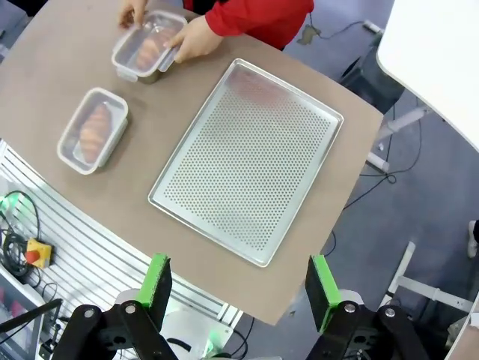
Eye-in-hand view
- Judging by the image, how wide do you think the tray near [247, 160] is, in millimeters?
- roughly 311 mm
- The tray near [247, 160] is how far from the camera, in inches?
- Approximately 24.0 in.
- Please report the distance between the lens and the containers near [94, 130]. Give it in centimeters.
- Looks like 57.4 cm.
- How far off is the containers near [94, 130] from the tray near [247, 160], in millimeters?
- 371 mm or so.
